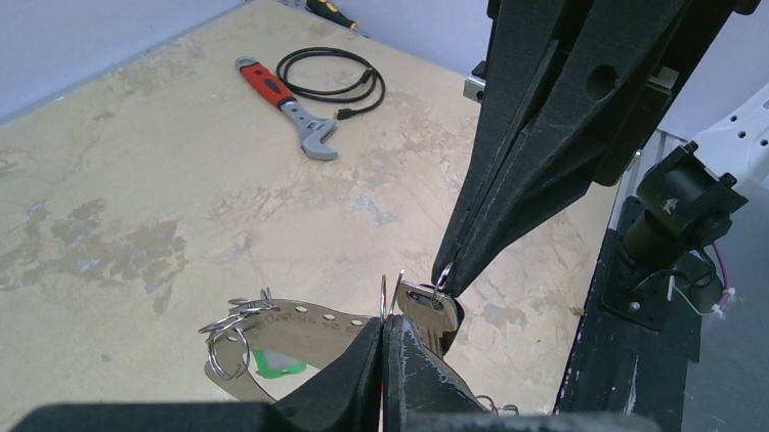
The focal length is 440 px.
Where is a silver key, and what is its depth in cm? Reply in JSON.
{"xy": [435, 312], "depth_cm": 15.5}
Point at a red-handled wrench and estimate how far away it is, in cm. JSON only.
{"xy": [315, 127], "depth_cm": 58.2}
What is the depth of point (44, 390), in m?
0.35
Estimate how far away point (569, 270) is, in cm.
51.1
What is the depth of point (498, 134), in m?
0.14
